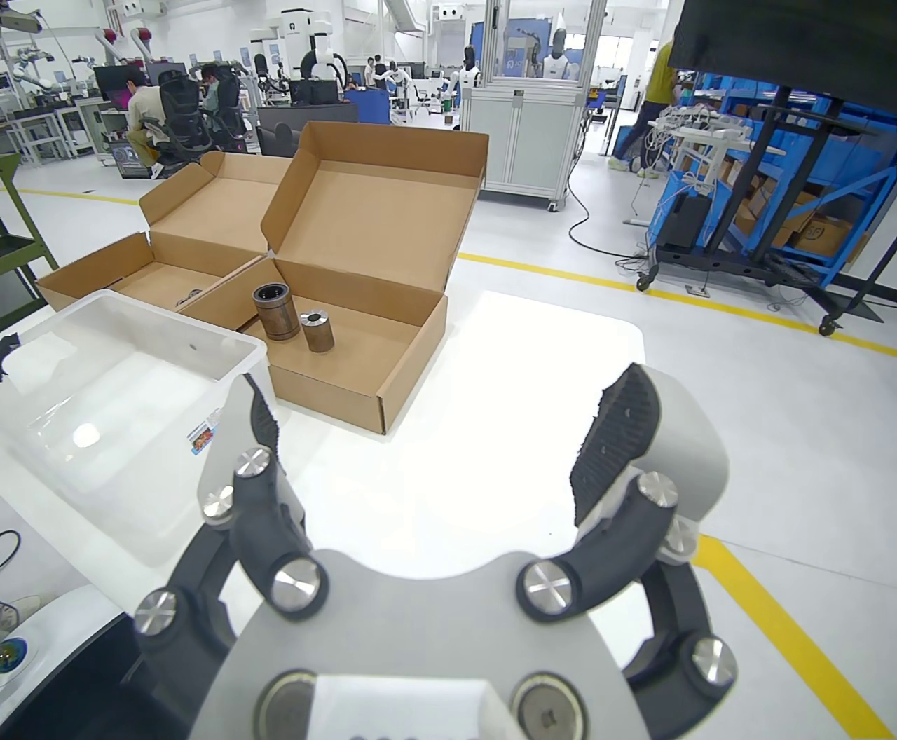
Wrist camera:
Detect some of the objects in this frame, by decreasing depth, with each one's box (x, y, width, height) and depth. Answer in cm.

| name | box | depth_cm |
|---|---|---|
| black office chair | [205, 65, 43, 88] | 312.4 |
| black monitor | [289, 79, 51, 28] | 281.6 |
| black monitor | [93, 65, 47, 46] | 280.5 |
| black monitor | [146, 62, 41, 23] | 273.8 |
| black office chair | [142, 74, 75, 100] | 273.2 |
| white metal cabinet | [460, 0, 146, 210] | 232.2 |
| black rolling stand | [636, 86, 261, 250] | 168.0 |
| open cardboard box | [38, 151, 251, 169] | 64.0 |
| open cardboard box | [197, 121, 291, 313] | 53.0 |
| metal cylinder | [252, 283, 49, 58] | 45.8 |
| metal cylinder | [300, 310, 34, 43] | 44.6 |
| clear plastic bin | [0, 290, 276, 276] | 41.2 |

